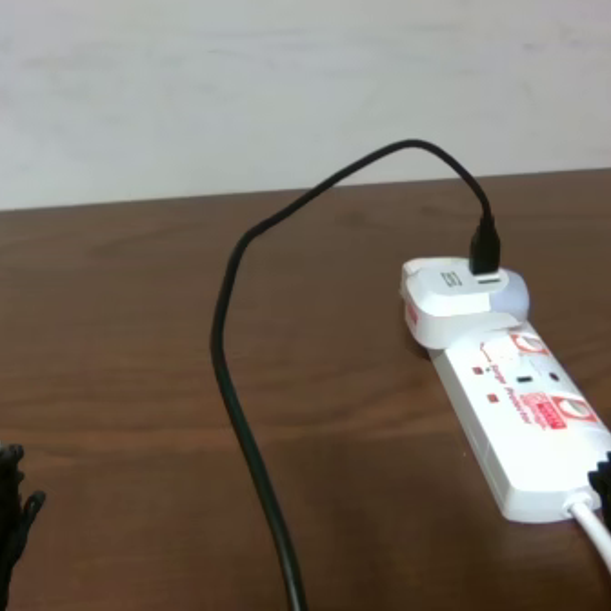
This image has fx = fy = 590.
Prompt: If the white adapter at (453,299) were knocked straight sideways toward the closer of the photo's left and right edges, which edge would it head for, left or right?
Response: Right

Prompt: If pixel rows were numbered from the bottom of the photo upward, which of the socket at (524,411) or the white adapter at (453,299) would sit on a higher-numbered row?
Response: The white adapter

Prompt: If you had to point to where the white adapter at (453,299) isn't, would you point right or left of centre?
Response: Left

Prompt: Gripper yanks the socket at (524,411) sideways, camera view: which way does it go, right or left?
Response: Left

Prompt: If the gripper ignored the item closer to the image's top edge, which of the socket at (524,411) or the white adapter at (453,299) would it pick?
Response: The socket

